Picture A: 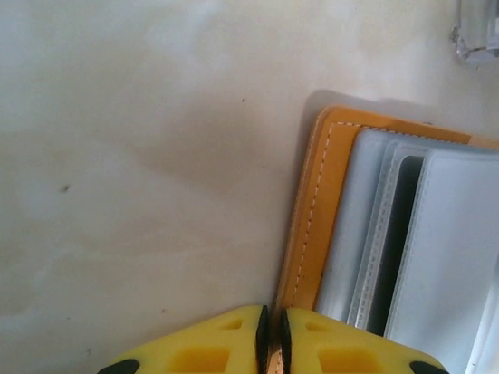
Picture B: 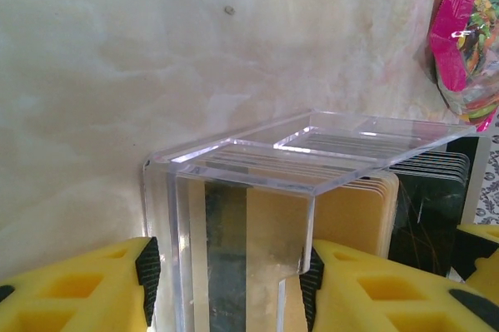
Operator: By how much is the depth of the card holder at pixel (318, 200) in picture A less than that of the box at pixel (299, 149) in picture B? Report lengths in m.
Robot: 0.031 meters
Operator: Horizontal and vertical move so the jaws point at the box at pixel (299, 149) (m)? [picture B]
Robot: 0.024 meters right and 0.017 meters up
